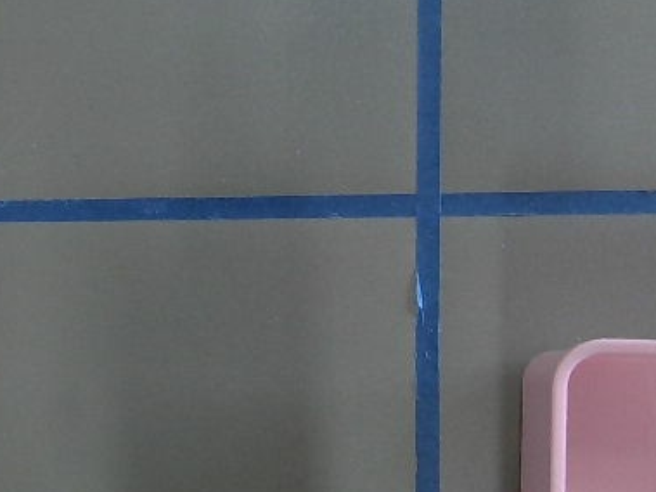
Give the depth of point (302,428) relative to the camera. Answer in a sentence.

Relative to the camera, point (302,428) sits at a depth of 13.7 inches.

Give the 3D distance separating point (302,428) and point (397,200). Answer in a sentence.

distance from point (302,428) to point (397,200) is roughly 4.3 inches

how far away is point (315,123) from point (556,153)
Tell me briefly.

Straight-line distance, point (556,153) to point (315,123): 4.1 inches.

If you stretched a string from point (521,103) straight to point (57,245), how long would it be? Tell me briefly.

Straight-line distance, point (521,103) to point (57,245): 8.4 inches.

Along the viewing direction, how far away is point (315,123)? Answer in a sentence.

In this image, the depth of point (315,123) is roughly 14.0 inches.

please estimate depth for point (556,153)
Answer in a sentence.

The camera is separated from point (556,153) by 13.7 inches.

